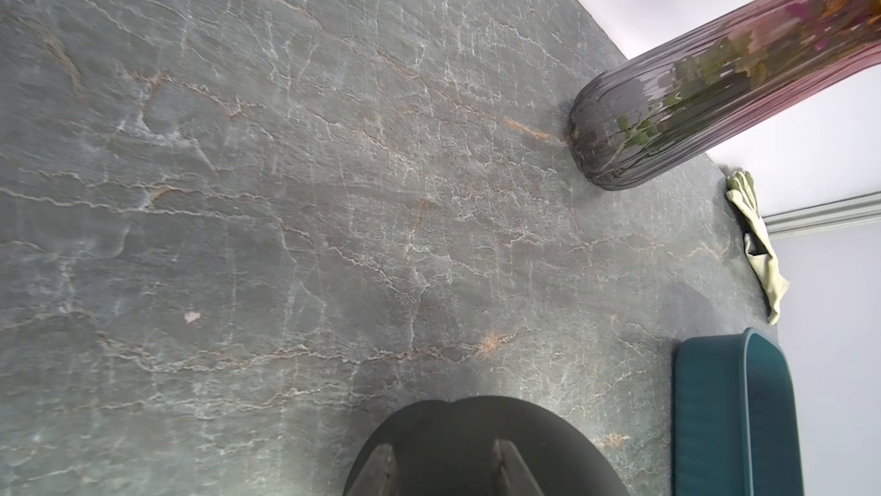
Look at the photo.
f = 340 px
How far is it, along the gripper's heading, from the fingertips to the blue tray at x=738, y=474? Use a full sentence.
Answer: Projected onto the approach axis, the distance from the fingertips to the blue tray at x=738, y=474 comes to 12.5 cm.
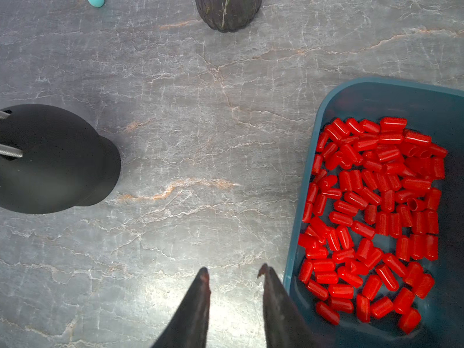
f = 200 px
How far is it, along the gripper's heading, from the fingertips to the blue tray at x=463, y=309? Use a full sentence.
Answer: Projected onto the approach axis, the distance from the fingertips to the blue tray at x=463, y=309 comes to 4.1 cm.
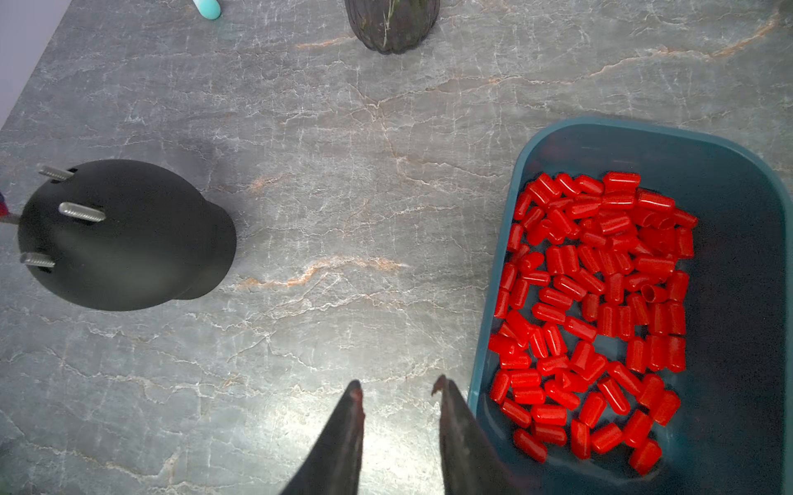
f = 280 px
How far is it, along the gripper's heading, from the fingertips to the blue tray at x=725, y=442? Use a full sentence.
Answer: Projected onto the approach axis, the distance from the fingertips to the blue tray at x=725, y=442 comes to 4.1 cm.
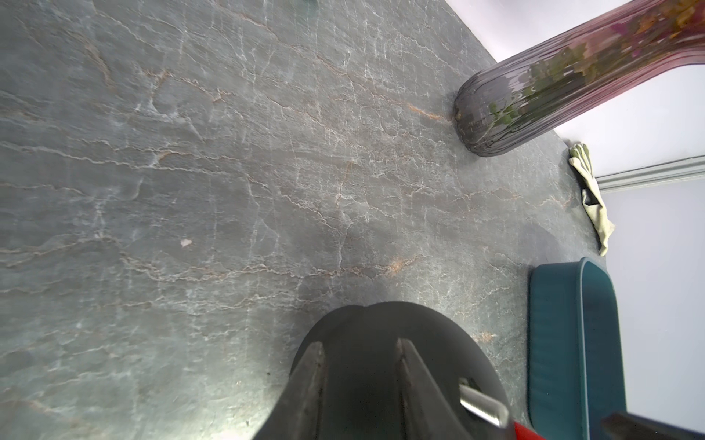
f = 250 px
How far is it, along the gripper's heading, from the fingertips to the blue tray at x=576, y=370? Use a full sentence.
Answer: Projected onto the approach axis, the distance from the fingertips to the blue tray at x=576, y=370 comes to 12.2 cm.
